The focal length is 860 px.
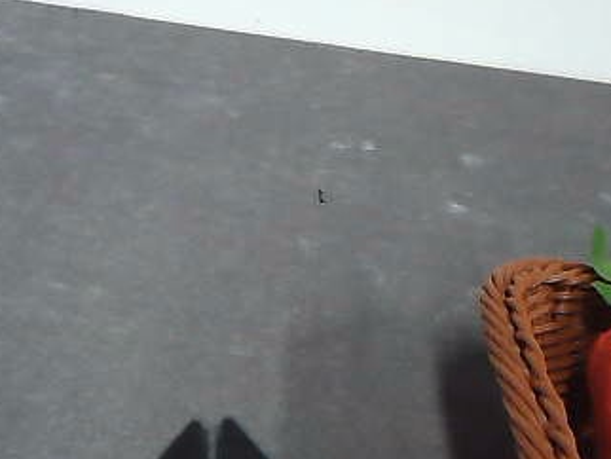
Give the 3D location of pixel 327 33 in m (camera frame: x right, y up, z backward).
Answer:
(0.018, 0.167, -0.740)

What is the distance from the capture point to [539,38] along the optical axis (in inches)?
29.21

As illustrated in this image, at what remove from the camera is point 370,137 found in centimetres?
58.1

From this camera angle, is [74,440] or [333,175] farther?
[333,175]

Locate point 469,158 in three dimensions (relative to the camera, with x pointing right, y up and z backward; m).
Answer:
(0.106, 0.046, -0.573)

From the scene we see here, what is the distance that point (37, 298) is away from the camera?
362mm

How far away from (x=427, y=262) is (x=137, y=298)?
6.07 inches

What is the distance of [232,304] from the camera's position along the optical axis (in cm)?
38.4

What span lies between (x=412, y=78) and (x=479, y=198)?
211 millimetres

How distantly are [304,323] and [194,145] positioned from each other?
0.182 metres

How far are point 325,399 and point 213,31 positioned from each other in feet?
1.556

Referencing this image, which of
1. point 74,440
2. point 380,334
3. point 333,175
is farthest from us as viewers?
point 333,175

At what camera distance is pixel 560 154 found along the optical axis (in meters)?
0.604

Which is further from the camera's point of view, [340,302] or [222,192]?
[222,192]

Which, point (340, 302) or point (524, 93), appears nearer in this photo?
point (340, 302)

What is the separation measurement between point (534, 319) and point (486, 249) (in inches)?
6.19

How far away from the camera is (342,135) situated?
1.879ft

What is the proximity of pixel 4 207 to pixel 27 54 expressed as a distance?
24.4 centimetres

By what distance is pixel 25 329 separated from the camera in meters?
0.343

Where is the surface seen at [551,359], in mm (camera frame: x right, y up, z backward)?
(87, -47, -319)

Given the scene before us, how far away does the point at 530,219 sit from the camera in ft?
1.669

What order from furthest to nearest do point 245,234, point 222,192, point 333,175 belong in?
point 333,175 > point 222,192 > point 245,234

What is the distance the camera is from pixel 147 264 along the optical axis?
0.400 m
